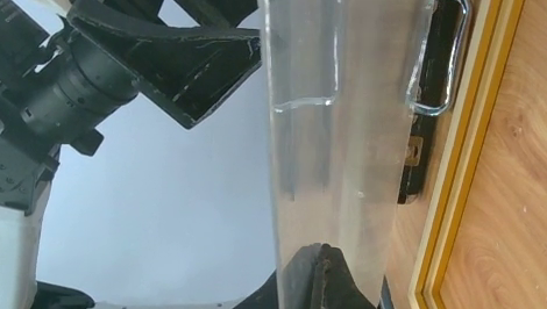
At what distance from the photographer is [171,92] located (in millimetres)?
337

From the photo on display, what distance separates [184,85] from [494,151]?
21.5cm

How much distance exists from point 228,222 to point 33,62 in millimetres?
545

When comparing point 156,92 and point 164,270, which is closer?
point 156,92

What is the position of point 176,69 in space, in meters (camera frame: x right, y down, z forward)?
(-0.061, -0.054, 0.334)

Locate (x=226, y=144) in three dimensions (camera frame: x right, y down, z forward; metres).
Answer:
(-0.073, -0.014, 0.824)

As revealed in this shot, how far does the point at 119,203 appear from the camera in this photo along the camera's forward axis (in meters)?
0.873

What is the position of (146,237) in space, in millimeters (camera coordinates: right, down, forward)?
(-221, 149, 901)

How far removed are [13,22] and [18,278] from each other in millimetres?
234

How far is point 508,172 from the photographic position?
1.018 feet

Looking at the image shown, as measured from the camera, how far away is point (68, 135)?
0.410 m

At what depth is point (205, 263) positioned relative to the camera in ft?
3.027

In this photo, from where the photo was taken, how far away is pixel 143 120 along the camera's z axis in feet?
2.658

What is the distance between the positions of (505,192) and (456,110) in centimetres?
9.1

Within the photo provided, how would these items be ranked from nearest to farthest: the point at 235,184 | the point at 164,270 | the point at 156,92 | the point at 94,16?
the point at 94,16 → the point at 156,92 → the point at 235,184 → the point at 164,270

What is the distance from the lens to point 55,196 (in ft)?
2.862

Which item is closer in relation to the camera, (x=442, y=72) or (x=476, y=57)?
(x=476, y=57)

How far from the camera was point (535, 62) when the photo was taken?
290 mm

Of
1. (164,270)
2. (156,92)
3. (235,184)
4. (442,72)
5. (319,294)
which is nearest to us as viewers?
(319,294)

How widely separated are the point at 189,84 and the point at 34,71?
0.126 m

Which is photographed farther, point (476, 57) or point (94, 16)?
point (476, 57)

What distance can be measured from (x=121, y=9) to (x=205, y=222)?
0.567 meters

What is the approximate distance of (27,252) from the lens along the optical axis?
46.8cm
